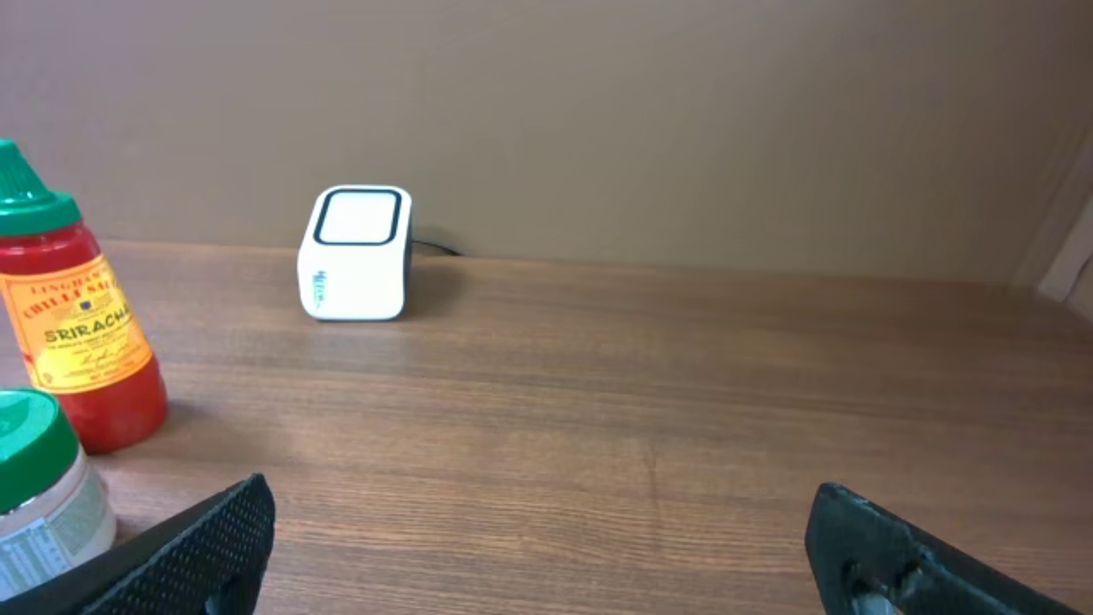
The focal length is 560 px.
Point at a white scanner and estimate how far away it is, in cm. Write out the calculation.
Position in the image: (354, 248)
Edge pixels: (299, 252), (409, 252)
Size in pixels = 409 − 299 = 110 px
True size ≈ 9.3 cm
Depth = focal length × true size ÷ size in pixels = 560 × 9.3 ÷ 110 = 47.3 cm
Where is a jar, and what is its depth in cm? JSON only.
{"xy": [58, 521], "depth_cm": 24.5}
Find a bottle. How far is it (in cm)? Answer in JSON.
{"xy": [89, 357], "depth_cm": 31.0}
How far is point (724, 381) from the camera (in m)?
0.437
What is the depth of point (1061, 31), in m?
0.510
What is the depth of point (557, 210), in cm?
61.0
